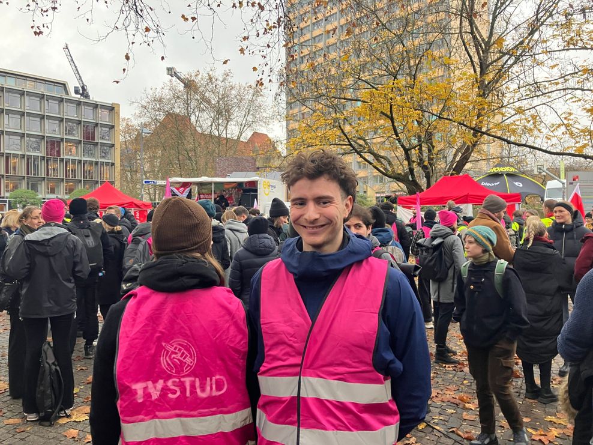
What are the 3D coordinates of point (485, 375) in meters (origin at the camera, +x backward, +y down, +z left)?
(-4.03, 1.35, -1.67)

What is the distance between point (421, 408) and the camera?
187cm

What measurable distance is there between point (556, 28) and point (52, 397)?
11.7 m

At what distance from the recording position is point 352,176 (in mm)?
2035

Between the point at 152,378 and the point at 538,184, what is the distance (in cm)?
2284

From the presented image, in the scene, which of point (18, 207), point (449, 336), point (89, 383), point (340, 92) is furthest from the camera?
point (18, 207)

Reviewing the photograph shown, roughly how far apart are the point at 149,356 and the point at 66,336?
130 inches

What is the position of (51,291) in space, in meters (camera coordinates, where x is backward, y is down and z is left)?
(-4.41, 0.66, 2.35)

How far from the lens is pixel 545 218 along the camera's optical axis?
354 inches

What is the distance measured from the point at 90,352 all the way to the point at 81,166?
80672mm

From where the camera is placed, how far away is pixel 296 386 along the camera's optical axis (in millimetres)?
1748

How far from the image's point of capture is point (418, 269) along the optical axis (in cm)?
383

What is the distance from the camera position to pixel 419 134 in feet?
45.6

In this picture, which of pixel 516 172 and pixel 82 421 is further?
pixel 516 172

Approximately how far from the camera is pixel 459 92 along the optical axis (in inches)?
504

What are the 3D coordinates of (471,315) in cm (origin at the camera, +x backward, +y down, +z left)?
(-412, 84, -157)

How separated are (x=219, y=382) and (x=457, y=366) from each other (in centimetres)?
520

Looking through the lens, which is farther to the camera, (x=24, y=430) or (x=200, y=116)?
(x=200, y=116)

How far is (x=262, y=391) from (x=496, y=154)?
2268cm

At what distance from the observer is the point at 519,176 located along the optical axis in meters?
22.0

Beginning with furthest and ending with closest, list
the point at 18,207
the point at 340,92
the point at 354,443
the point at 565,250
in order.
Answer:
the point at 18,207 → the point at 340,92 → the point at 565,250 → the point at 354,443

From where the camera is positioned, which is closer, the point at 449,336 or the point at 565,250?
the point at 565,250

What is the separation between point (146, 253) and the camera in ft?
20.4
